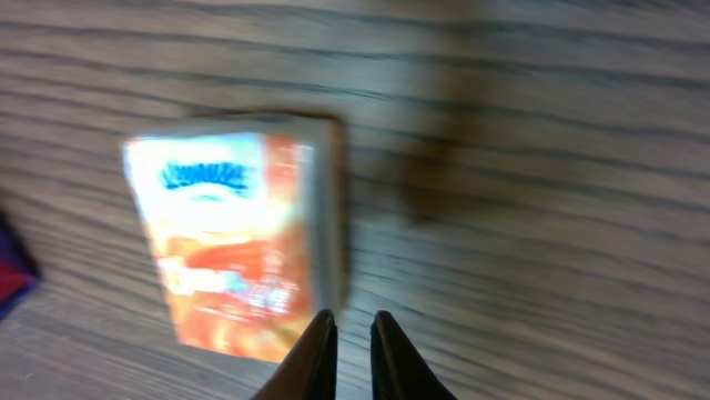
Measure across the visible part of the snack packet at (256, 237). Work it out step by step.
True span ≈ 5.6 cm
Opposite edges: (151, 243), (339, 234)
Span in pixels = sqrt((339 - 151)^2 + (243 - 234)^2) = 188 px
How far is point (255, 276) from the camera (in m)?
0.104
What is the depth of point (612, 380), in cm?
12.4
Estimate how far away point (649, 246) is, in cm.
10.3
